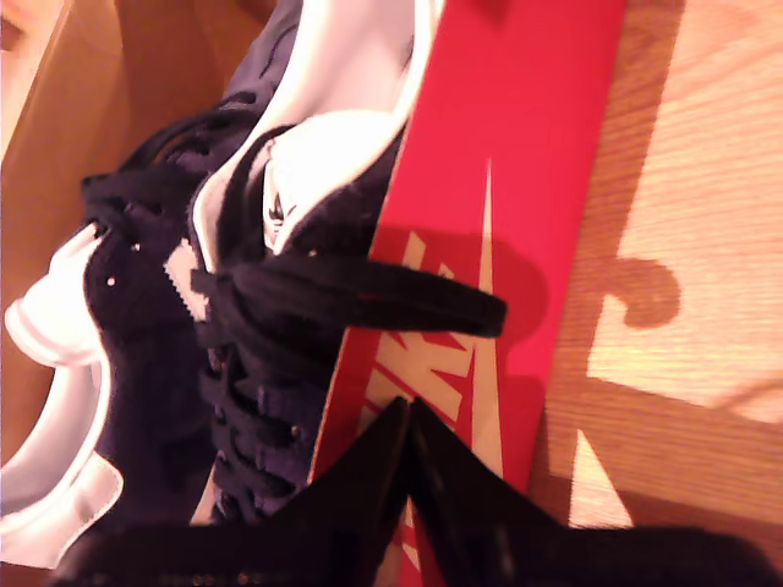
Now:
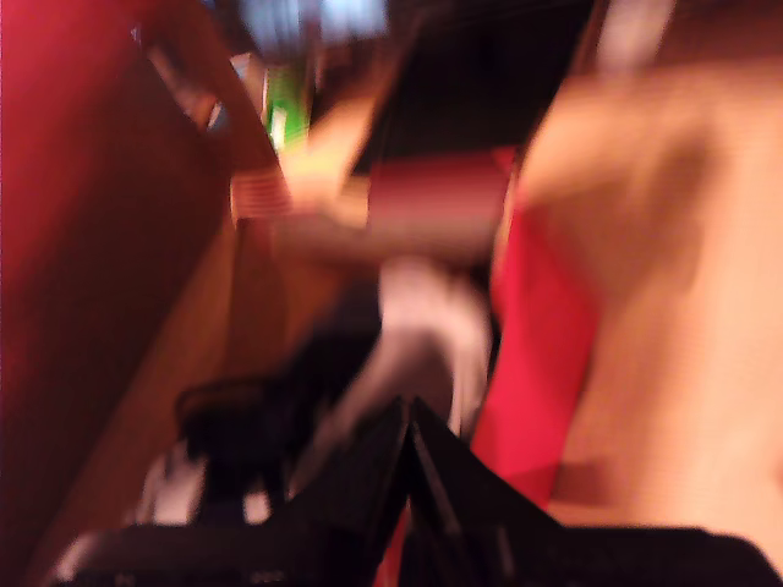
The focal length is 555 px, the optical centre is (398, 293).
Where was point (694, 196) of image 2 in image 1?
out of view
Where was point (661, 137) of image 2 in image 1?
out of view
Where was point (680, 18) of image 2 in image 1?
out of view
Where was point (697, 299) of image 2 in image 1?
out of view
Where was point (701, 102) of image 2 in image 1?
out of view
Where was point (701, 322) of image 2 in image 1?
out of view
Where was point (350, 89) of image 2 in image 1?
out of view
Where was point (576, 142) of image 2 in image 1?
out of view
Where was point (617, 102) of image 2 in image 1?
out of view
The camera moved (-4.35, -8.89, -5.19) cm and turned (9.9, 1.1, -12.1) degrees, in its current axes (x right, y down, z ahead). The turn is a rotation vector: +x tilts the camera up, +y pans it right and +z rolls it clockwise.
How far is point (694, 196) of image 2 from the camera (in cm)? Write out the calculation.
Match in image 1: out of view, so can't triangulate
Depth by eye ≈ 31.0 cm
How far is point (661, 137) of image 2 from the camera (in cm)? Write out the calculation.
Match in image 1: out of view, so can't triangulate
Depth by eye ≈ 34.1 cm
